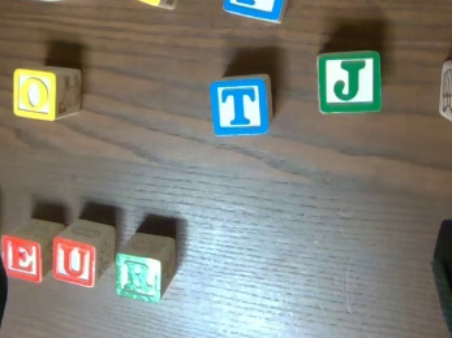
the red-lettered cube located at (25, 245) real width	4 centimeters.
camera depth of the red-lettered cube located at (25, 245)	28 centimeters.
